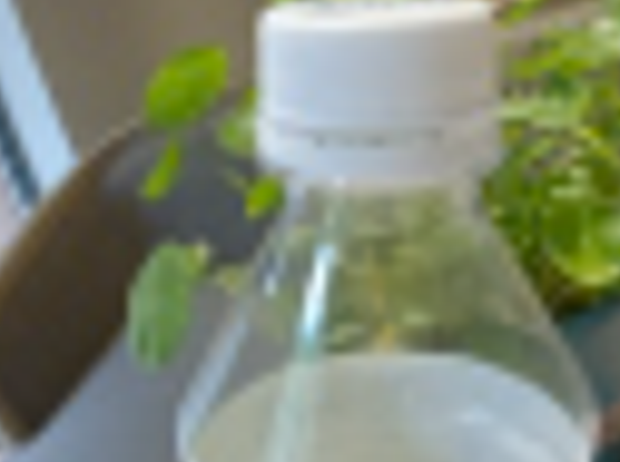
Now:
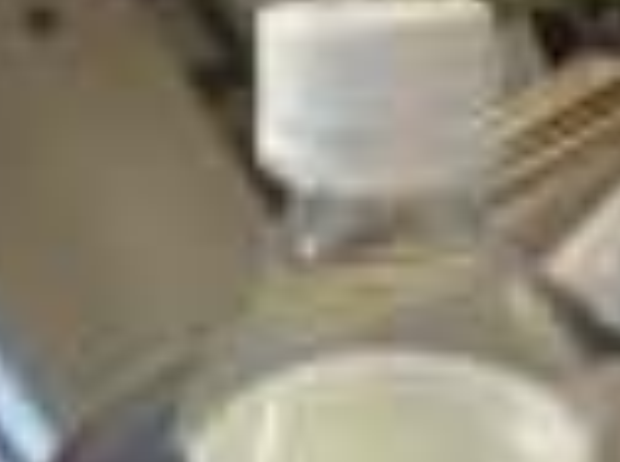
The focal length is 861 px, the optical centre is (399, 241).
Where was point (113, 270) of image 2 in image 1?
[157, 23]
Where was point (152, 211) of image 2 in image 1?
out of view
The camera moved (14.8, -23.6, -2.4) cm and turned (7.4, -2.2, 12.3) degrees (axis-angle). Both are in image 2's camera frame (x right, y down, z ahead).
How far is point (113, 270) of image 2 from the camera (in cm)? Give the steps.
Same point in image 1: (157, 23)
Lens distortion: too large to triangulate
Depth by eye ≈ 227.8 cm
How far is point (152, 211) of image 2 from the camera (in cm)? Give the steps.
Same point in image 1: out of view, so can't triangulate
Depth by eye ≈ 267.0 cm
